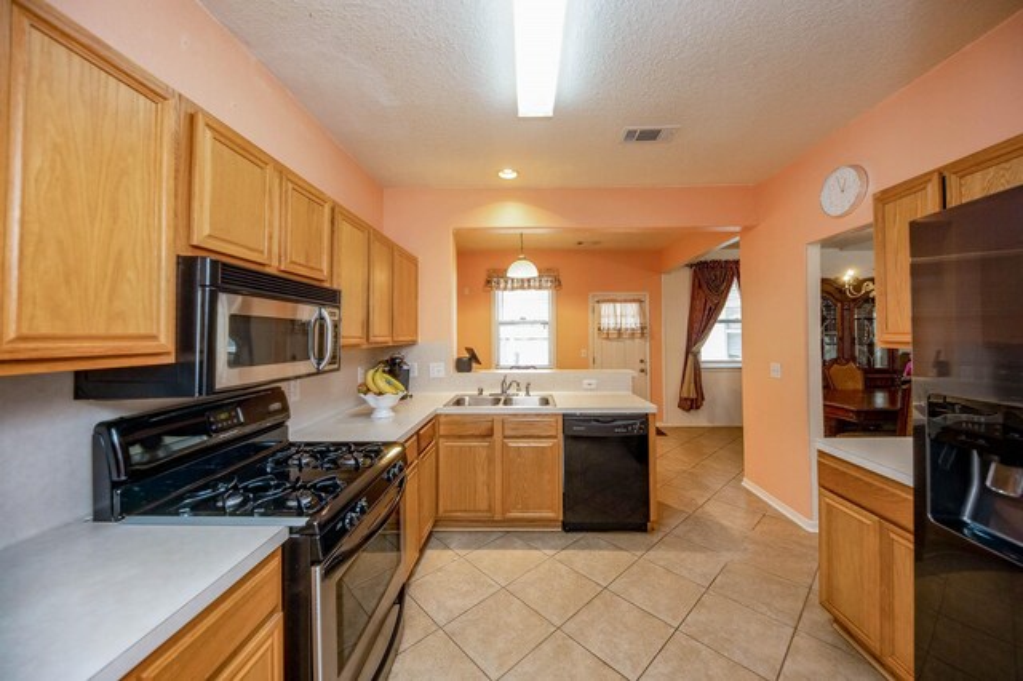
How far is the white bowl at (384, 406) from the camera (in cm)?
231.8
